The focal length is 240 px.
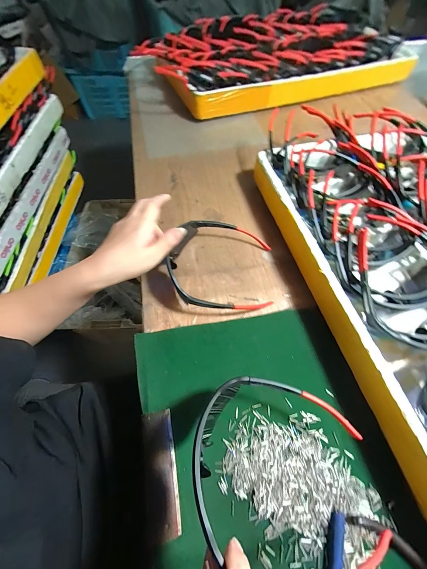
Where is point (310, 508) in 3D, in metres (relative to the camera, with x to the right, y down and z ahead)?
(0.105, 0.243, 0.261)

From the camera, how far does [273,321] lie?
36.8 cm

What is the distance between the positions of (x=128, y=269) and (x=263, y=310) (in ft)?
0.698

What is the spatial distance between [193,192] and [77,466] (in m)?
0.505

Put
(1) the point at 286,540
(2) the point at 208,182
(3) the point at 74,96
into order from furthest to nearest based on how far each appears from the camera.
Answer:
(3) the point at 74,96 → (2) the point at 208,182 → (1) the point at 286,540

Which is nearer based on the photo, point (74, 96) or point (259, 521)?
point (259, 521)

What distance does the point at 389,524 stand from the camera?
0.254 meters

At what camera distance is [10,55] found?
0.629 meters

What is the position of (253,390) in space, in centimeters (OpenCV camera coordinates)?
(5.3, 14.0, 31.9)

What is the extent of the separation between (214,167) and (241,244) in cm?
21.7

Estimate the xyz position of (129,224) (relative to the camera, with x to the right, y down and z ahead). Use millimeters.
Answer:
(-101, -72, 290)

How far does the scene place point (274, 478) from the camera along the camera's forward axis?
0.896ft

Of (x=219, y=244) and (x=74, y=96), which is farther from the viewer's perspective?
(x=74, y=96)

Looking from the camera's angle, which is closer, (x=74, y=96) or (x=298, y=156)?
(x=298, y=156)

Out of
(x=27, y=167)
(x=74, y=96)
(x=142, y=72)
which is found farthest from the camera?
(x=74, y=96)

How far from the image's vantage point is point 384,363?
0.300m

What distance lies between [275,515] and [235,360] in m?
0.166

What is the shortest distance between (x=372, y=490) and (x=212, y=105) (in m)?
0.762

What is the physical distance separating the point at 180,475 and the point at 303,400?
0.174 meters

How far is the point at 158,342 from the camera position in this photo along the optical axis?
347mm

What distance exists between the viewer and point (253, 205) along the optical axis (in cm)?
50.5

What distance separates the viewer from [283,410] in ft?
1.015

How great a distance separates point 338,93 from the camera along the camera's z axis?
694mm
